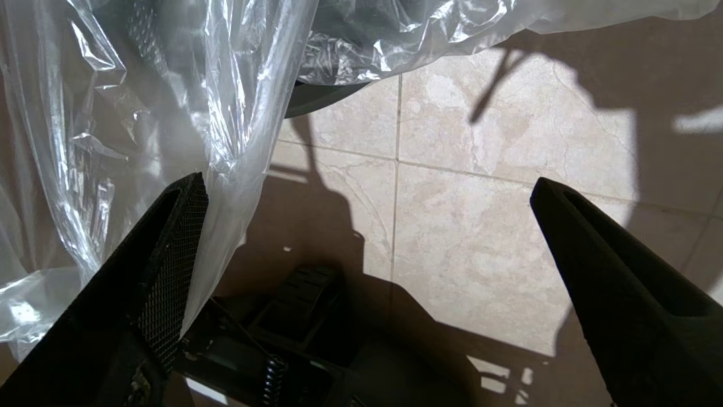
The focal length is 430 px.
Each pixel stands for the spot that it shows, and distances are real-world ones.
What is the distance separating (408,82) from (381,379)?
347 mm

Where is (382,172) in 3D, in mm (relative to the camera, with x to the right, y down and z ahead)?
(24, -37, 525)

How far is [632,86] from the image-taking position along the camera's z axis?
381 millimetres

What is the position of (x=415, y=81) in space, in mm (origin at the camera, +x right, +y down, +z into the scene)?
(54, -127, 454)

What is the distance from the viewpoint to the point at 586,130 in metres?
0.41

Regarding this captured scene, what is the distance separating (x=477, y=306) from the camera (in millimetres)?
568

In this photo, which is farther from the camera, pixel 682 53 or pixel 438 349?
pixel 438 349

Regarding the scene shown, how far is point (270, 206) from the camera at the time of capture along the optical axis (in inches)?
24.81

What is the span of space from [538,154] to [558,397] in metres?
0.36

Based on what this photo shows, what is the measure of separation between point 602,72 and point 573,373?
381 mm

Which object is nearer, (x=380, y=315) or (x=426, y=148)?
(x=426, y=148)

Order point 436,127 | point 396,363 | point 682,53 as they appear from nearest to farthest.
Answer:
point 682,53 < point 436,127 < point 396,363

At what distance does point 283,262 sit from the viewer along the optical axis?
678mm

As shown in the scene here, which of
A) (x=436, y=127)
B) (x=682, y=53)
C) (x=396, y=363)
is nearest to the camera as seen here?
(x=682, y=53)

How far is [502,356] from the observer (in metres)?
0.59

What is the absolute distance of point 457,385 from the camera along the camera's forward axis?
0.66 metres

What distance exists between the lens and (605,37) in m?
0.37

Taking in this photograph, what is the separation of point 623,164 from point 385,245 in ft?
0.94

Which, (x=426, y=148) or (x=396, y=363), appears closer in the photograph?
(x=426, y=148)

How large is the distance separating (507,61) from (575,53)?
2.22 inches

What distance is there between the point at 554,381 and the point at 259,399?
401mm

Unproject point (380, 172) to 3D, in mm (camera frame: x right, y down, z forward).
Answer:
(21, -38, 526)

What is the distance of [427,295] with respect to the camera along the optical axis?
23.29 inches
